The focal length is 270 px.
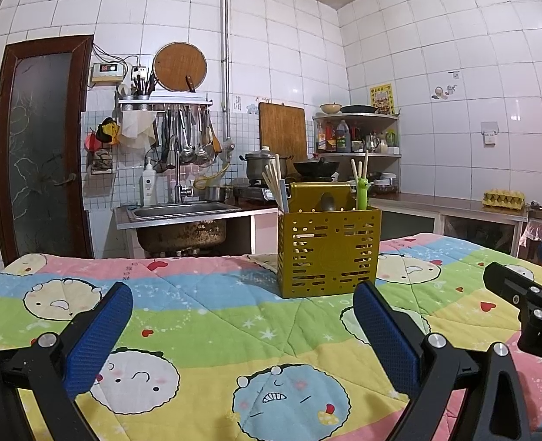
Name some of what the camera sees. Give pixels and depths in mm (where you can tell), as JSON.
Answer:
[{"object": "mustard-yellow perforated utensil holder", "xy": [327, 252], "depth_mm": 382}, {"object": "sink", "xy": [180, 210]}, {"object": "door", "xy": [41, 175], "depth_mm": 1128}, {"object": "cartoon-print quilt", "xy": [197, 323], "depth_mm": 305}, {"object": "metal spoon", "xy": [327, 202], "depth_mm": 436}]

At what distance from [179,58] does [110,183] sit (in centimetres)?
92.0

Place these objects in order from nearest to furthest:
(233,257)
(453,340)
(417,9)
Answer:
(453,340), (233,257), (417,9)

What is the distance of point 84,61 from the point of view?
1.123 meters

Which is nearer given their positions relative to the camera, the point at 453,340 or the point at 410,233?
the point at 453,340

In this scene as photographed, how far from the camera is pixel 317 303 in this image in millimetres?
361

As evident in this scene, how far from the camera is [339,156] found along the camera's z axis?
6.638 ft

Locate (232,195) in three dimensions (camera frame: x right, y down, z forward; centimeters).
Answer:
(-24.0, -15.8, 165.9)

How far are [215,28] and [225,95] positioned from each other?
554mm

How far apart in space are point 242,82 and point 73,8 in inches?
54.17

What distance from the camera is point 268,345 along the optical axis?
0.882 ft

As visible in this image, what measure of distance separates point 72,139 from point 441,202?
90.38 inches

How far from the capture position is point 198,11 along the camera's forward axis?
145.8 centimetres

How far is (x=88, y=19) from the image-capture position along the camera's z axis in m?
1.051

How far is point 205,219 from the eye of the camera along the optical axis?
1.124 m

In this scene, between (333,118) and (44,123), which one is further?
(333,118)

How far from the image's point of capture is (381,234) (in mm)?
1703

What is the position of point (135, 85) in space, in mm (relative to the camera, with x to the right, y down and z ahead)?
(-786, -801, 1304)
